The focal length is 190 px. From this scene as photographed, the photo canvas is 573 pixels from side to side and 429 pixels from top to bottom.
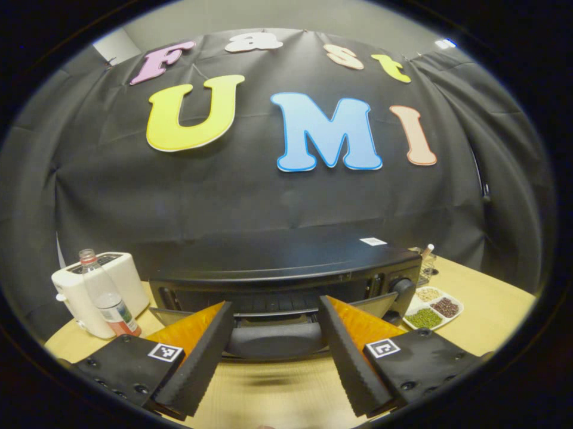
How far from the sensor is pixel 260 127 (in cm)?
51.9

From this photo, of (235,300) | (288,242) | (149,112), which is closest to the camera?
(235,300)

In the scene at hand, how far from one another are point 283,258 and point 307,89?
0.647 m

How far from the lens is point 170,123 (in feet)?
1.518

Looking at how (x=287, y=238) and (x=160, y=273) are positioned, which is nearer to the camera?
(x=160, y=273)

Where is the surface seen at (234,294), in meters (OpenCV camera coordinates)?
(-0.053, 0.095, 0.179)

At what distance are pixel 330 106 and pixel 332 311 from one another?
0.676m

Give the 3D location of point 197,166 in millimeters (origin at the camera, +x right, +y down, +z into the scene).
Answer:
(-253, -160, 493)

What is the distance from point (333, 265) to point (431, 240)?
71.3 centimetres

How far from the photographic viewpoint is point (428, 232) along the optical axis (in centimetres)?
62.8

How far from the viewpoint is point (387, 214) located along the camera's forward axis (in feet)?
1.916

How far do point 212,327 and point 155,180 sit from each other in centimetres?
55.1

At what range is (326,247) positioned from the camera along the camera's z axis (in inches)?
10.91

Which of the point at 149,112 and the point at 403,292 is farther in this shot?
the point at 149,112

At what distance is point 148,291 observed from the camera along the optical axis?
43.4cm

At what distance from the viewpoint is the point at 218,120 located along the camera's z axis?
48.5 centimetres

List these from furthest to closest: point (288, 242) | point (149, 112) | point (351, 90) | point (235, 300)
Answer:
point (351, 90)
point (149, 112)
point (288, 242)
point (235, 300)

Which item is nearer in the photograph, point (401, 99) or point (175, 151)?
point (175, 151)

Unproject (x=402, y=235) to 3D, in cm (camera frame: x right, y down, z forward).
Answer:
(42.7, 8.4, 60.3)

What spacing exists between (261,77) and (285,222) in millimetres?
596

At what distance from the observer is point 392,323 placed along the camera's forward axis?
0.200 meters

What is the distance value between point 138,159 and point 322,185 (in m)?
0.589

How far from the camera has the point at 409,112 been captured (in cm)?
60.5
